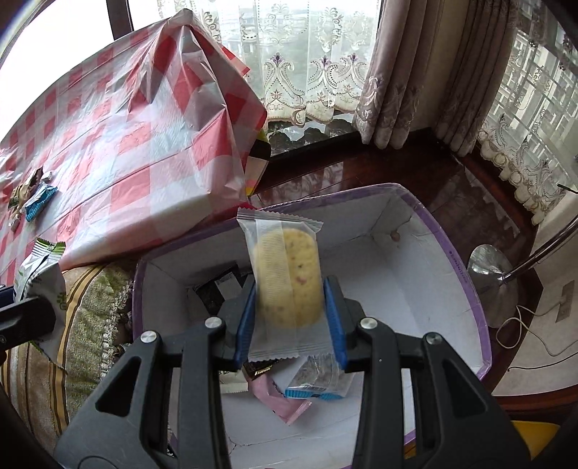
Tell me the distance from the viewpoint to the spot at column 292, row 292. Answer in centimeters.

In camera coordinates, the spot at column 292, row 292 has a depth of 10.9 centimeters.

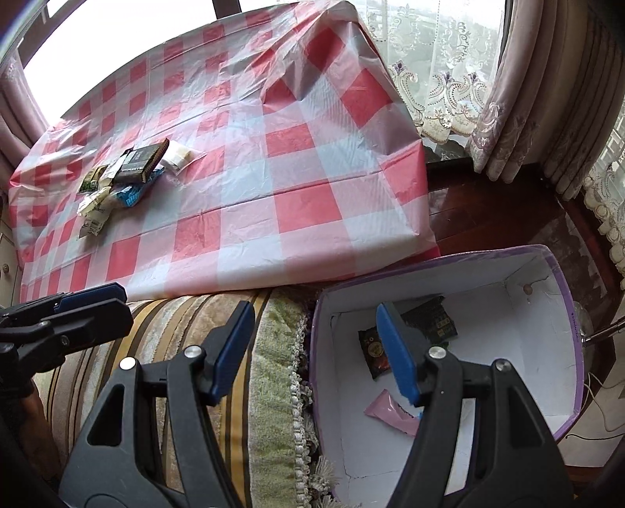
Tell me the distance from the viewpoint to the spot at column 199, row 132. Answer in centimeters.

In camera coordinates, the spot at column 199, row 132 has a depth of 32.5 centimeters.

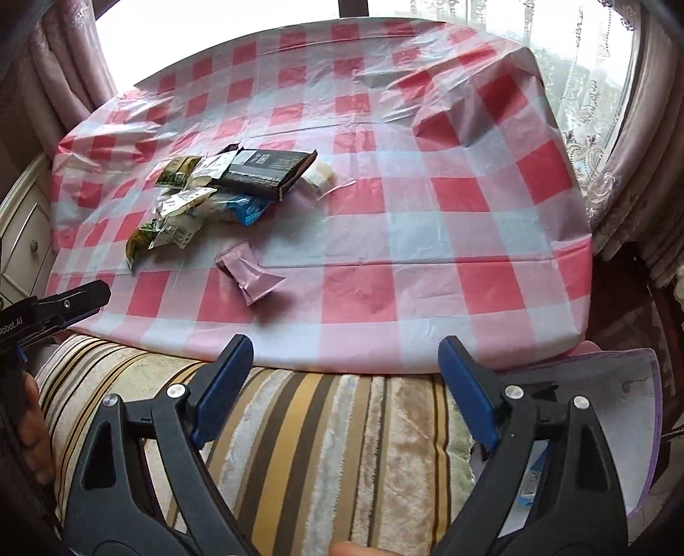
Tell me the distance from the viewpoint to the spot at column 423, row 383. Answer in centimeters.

In camera coordinates, the spot at column 423, row 383 has a depth of 16.4 centimeters.

